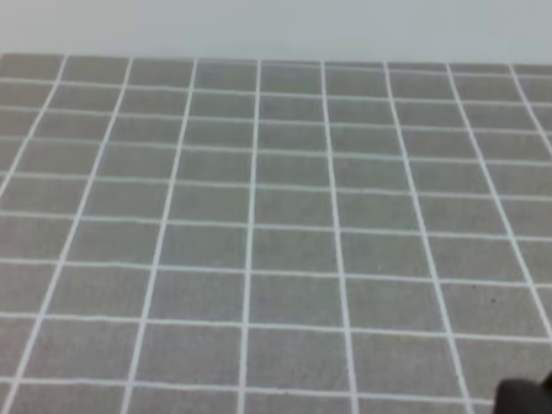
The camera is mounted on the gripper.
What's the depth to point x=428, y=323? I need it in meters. 0.362 meters
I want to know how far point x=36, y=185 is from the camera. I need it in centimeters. 43.3 centimeters
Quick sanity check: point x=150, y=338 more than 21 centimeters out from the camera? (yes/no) yes
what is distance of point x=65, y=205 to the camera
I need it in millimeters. 420 millimeters
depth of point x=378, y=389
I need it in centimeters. 32.6 centimeters
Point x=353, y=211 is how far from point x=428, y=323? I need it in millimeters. 94 millimeters
